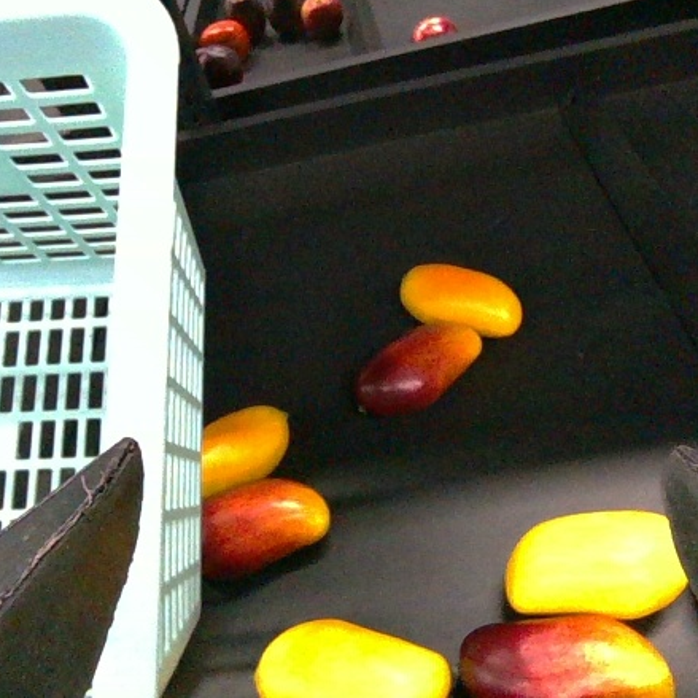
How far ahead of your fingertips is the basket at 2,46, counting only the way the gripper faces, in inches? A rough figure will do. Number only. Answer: 7
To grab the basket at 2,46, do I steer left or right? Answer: left
